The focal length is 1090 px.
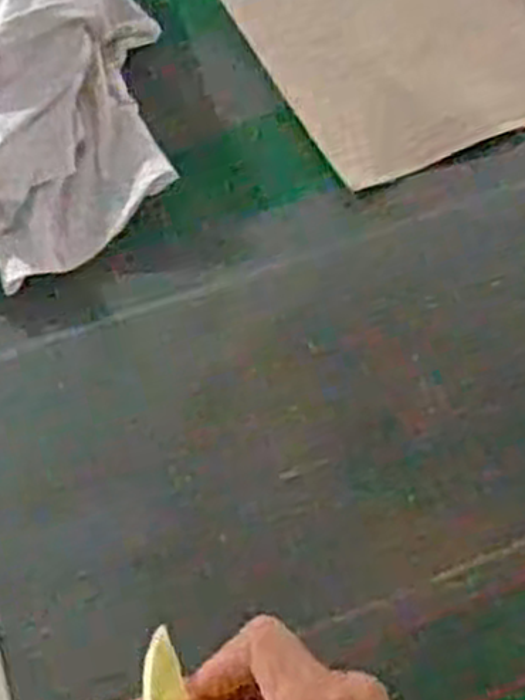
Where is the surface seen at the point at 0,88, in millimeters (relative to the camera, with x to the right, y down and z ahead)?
(-167, -167, 673)

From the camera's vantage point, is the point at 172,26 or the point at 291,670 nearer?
the point at 291,670

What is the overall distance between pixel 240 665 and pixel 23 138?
375mm

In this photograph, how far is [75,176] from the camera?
27.30 inches

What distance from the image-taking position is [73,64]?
69.9 centimetres

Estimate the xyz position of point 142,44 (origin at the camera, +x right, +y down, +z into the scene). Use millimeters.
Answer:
(-86, -219, 762)

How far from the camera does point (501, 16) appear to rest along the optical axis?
2.693 ft

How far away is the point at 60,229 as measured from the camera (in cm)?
67.5

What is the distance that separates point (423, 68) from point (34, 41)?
0.305 meters

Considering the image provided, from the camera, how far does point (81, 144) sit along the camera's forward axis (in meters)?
0.703

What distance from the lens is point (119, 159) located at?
2.293 ft

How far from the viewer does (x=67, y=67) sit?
697 mm

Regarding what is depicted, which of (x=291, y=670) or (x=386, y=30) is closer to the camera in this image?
(x=291, y=670)

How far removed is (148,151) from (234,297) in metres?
0.112

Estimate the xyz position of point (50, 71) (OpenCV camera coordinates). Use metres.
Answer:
(-0.138, -0.182, 0.690)

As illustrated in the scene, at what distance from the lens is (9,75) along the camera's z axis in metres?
0.676

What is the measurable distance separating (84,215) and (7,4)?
14.7 centimetres

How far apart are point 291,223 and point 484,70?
228mm

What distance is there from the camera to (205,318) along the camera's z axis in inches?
27.19

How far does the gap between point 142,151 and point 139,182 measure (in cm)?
2.5
